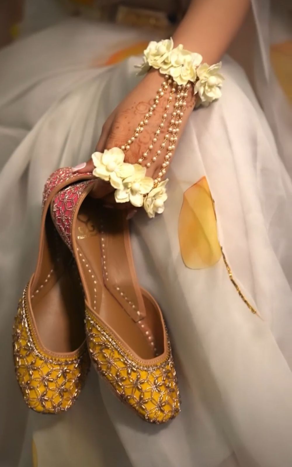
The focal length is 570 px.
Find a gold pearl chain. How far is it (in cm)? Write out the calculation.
Pixel: (171, 127)
Edges: (154, 185), (176, 83)
Apparent span = sqrt((176 - 154)^2 + (185 - 83)^2) = 104 px
Physical span: about 8.5 cm
Depth = focal length * physical span / apparent span = 570 * 8.5 / 104 = 46.6 cm
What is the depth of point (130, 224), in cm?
49.9
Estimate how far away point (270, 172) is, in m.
0.488
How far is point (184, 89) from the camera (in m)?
0.475
